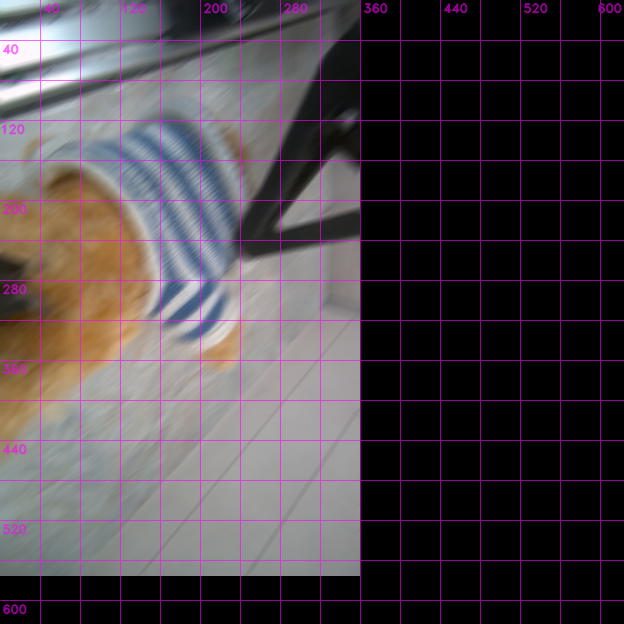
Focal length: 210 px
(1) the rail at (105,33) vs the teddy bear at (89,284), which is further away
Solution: The rail
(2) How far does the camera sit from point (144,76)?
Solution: 22.1 centimeters
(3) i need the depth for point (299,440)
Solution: 55.7 centimeters
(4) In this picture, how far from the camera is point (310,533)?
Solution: 45.2 centimeters
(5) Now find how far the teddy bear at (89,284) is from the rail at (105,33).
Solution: 26.2 centimeters
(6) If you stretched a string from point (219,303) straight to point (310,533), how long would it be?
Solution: 61.5 centimeters
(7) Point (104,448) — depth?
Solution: 37.6 centimeters
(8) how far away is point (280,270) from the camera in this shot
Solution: 52.0 centimeters
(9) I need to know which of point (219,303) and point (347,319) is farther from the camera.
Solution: Point (347,319)
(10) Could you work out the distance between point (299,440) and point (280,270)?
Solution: 42.2 centimeters
